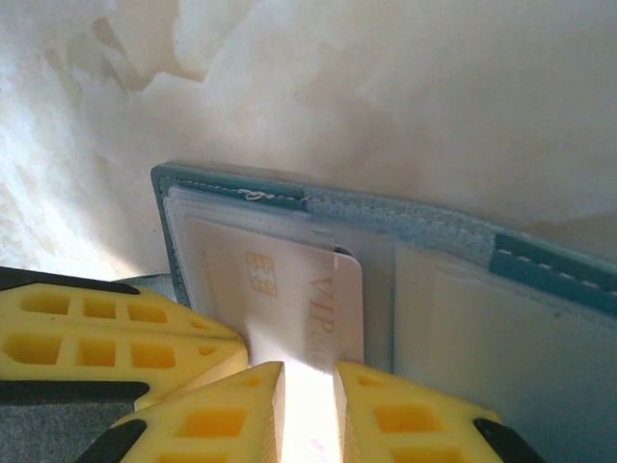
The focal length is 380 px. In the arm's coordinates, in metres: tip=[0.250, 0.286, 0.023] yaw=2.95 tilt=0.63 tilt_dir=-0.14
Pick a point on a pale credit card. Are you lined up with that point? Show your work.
Pale credit card: pixel (288, 289)
Where the gripper would land if lowered straight down: (320, 368)
Offset right in the picture ≈ -0.010 m
Offset up in the picture ≈ 0.020 m
Picture right, in the arm's axes = (cos(yaw), sin(yaw)) = (cos(2.95), sin(2.95)) = (-0.982, 0.190)
Picture up, in the arm's axes = (-sin(yaw), cos(yaw)) = (-0.190, -0.982)
Move = offset right * picture right + offset up * picture up = -0.010 * (-0.982, 0.190) + 0.020 * (-0.190, -0.982) = (0.006, -0.022) m
Goal = tip + move = (0.250, 0.286) + (0.006, -0.022) = (0.256, 0.264) m
Distance to move = sqrt(0.006^2 + (-0.022)^2) = 0.023 m
Lined up (within 0.02 m)? 0.023 >= 0.02, so no
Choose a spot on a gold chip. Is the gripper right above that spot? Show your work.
Gold chip: pixel (261, 272)
Where the gripper would land if lowered straight down: (320, 368)
Offset right in the picture ≈ -0.019 m
Offset up in the picture ≈ 0.022 m
Picture right, in the arm's axes = (cos(yaw), sin(yaw)) = (cos(2.95), sin(2.95)) = (-0.982, 0.190)
Picture up, in the arm's axes = (-sin(yaw), cos(yaw)) = (-0.190, -0.982)
Move = offset right * picture right + offset up * picture up = -0.019 * (-0.982, 0.190) + 0.022 * (-0.190, -0.982) = (0.014, -0.025) m
Goal = tip + move = (0.250, 0.286) + (0.014, -0.025) = (0.264, 0.261) m
Distance to move = sqrt(0.014^2 + (-0.025)^2) = 0.029 m
Lined up (within 0.02 m)? 0.029 >= 0.02, so no
